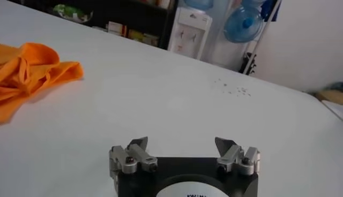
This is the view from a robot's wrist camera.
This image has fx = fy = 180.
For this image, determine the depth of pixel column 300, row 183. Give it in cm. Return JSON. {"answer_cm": 25.6}
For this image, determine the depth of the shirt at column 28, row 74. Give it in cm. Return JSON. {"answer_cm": 26.0}
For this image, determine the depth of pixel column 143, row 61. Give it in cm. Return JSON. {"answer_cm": 49.1}
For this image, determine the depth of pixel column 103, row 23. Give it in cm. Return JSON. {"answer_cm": 184.0}
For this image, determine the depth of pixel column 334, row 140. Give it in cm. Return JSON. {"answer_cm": 39.0}
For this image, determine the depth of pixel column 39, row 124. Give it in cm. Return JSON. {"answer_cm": 22.7}
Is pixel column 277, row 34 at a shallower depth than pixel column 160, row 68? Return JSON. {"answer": false}
